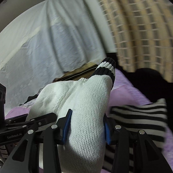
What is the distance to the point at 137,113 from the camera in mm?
206

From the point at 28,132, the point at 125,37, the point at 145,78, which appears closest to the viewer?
the point at 28,132

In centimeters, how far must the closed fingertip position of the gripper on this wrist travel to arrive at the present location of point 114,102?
25.7

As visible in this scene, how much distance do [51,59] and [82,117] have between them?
736mm

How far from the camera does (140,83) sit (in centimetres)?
40.3

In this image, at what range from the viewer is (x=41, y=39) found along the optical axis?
618 millimetres

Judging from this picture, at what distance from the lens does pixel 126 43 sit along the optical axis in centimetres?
31.9

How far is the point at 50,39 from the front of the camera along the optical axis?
24.79 inches

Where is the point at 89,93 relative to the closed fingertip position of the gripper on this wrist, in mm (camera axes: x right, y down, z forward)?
(2, -33, -15)

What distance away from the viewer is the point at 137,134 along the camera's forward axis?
6.3cm

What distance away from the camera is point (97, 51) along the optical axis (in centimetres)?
75.0

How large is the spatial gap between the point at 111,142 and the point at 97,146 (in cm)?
1.6

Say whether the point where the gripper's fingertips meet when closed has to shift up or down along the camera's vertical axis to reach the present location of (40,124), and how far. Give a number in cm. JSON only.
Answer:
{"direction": "down", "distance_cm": 2.2}

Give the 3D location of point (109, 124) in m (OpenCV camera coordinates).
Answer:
(0.025, 0.042, 0.081)

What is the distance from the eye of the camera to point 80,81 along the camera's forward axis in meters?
0.199

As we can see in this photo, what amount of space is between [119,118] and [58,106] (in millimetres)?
176

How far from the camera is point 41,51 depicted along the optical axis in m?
0.657

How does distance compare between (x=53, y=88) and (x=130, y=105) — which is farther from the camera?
(x=130, y=105)

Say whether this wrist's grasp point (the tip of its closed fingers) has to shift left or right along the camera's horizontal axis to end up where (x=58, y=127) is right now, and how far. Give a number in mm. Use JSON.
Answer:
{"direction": "left", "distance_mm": 31}

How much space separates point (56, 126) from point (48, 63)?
74.8 cm

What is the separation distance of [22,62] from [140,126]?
1058 mm

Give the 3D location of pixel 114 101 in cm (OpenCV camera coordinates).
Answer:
(13.0, 6.8, 35.6)

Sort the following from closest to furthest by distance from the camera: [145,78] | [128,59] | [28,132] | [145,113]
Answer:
[28,132] < [145,113] < [128,59] < [145,78]

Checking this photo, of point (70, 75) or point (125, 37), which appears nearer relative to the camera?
point (125, 37)

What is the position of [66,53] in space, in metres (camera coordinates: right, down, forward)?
(-0.184, -0.306, 0.693)

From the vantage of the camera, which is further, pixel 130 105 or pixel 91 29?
pixel 91 29

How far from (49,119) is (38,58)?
2.494 ft
